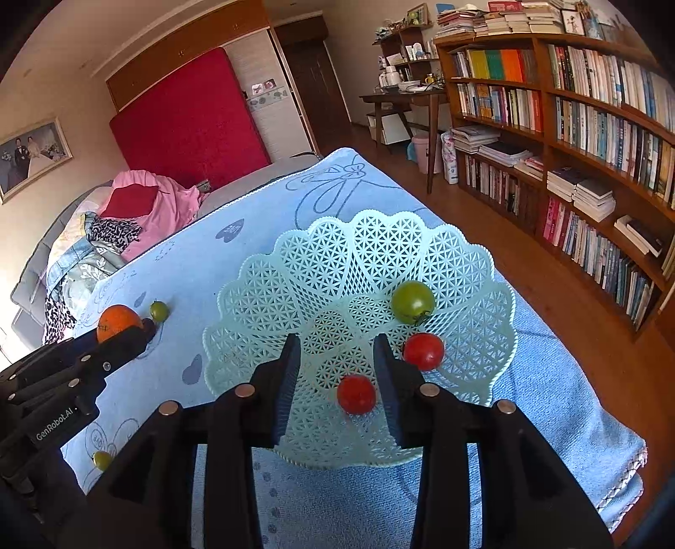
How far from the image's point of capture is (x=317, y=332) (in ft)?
0.724

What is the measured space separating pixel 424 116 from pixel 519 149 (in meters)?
1.326

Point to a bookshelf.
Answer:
(591, 148)

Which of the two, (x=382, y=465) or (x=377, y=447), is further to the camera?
(x=377, y=447)

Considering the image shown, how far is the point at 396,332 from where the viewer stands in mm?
202

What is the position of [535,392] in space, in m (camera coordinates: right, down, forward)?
(0.144, 0.083, 0.130)

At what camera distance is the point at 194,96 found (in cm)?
217.2

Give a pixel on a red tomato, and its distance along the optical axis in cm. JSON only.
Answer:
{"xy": [356, 395], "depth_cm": 14.9}

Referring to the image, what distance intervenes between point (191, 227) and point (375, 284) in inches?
19.78

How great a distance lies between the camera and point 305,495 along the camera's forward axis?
12.9cm

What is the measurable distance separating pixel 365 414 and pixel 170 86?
361.1 centimetres

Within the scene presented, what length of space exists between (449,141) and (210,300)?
1860mm

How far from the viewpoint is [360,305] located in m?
0.232

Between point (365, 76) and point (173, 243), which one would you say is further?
point (365, 76)

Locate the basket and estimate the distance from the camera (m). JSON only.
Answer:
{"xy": [337, 253], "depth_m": 0.255}

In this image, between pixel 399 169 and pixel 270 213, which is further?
pixel 399 169

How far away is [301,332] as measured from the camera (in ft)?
0.739

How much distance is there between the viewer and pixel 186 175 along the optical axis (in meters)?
2.689

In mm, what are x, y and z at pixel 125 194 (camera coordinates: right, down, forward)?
(-1610, -634, 1448)

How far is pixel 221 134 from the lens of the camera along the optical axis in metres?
2.539
